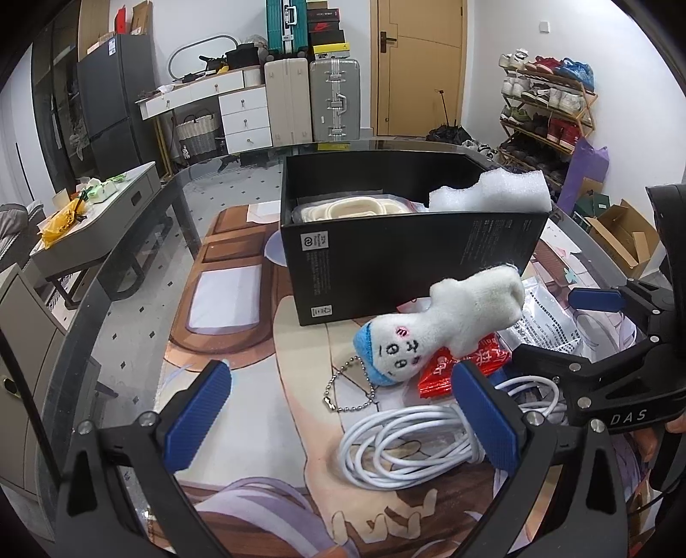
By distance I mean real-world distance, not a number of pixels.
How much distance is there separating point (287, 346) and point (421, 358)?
0.082 m

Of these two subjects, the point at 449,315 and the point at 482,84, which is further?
the point at 482,84

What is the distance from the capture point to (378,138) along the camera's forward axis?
2.124m

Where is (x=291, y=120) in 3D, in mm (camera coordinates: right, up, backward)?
(-359, 1174, -1594)

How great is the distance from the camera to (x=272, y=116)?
1544mm

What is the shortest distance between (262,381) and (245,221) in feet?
0.613

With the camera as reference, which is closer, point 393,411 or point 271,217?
point 393,411

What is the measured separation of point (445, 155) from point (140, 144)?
7.421 feet

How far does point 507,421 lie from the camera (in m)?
0.061

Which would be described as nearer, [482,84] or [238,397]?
[238,397]

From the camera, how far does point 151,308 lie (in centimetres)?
19.4

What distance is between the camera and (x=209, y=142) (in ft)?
5.283

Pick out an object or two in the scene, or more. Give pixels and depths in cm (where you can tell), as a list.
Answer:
- cream rope coil (343, 209)
- shoe rack (545, 112)
- glass table (129, 266)
- red snack packet (441, 373): 12.1 cm
- grey side table (94, 223)
- black box (412, 266): 14.8 cm

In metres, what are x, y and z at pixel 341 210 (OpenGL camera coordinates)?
(0.000, 0.052, -0.176)

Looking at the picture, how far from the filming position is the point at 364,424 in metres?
0.115

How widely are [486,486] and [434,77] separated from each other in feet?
9.061

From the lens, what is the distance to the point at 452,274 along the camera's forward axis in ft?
0.523

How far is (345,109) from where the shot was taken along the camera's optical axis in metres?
1.559
